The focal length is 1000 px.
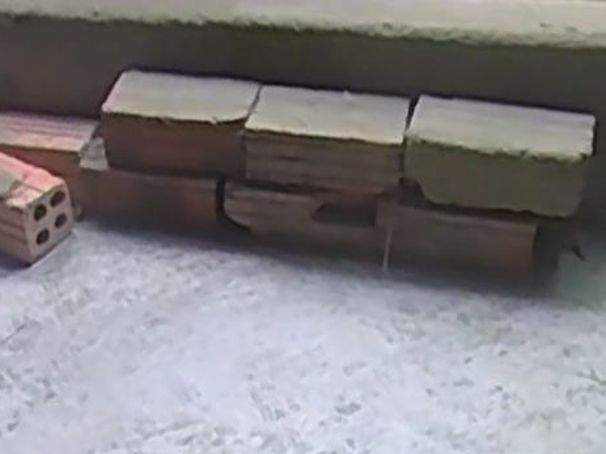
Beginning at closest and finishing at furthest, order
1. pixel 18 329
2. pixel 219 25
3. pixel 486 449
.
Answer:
1. pixel 486 449
2. pixel 18 329
3. pixel 219 25

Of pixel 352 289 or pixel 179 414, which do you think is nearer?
pixel 179 414

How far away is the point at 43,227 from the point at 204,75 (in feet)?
0.838

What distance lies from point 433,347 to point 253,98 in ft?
1.137

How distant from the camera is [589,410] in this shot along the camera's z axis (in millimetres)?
946

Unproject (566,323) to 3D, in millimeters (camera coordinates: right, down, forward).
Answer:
(270, 100, 1048)

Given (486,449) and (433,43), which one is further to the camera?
(433,43)

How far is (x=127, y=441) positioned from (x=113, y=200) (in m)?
0.355

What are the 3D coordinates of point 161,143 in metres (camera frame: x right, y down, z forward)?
(-0.164, -0.097, 1.148)

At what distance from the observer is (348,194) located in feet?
3.610

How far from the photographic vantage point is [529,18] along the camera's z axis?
1.107 meters

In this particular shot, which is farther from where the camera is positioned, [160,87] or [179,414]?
[160,87]

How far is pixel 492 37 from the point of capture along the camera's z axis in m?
1.098

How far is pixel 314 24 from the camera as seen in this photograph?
1130 millimetres

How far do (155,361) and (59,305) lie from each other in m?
0.143

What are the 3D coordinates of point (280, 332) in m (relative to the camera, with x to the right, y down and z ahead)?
(-0.023, 0.108, 1.022)

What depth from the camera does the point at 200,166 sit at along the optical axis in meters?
1.141

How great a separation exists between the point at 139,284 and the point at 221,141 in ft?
0.604

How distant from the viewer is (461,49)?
1117 mm

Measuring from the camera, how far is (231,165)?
1.126 meters

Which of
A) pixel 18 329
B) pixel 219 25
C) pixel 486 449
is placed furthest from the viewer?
pixel 219 25

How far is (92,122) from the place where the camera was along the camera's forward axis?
1.195 m

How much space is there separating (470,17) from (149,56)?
0.371 m
